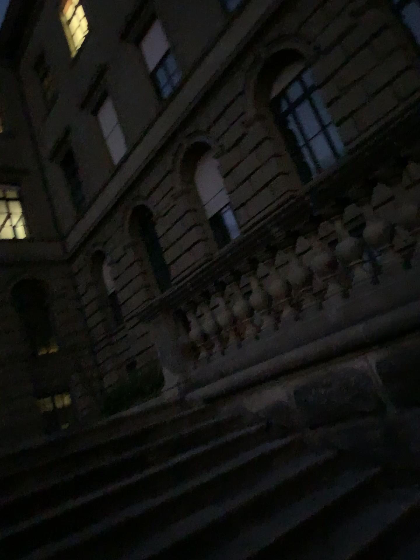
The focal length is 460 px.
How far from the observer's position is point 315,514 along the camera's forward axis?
272cm

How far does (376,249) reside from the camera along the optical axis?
3.31 m

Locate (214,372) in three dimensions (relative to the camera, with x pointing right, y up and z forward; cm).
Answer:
(6, -98, 466)

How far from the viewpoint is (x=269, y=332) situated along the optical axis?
4156 mm

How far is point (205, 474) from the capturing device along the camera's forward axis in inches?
124

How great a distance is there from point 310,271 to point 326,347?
0.70 meters

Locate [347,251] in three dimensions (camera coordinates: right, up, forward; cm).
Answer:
(105, 17, 350)

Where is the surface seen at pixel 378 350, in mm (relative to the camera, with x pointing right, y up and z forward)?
(1146, -513, 3139)

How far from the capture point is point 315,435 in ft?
11.5

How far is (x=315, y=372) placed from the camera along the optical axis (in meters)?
3.59

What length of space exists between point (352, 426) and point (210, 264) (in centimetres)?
203

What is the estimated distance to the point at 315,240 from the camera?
12.2ft

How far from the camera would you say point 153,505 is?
2838mm

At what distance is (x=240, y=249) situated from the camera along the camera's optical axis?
4250 mm
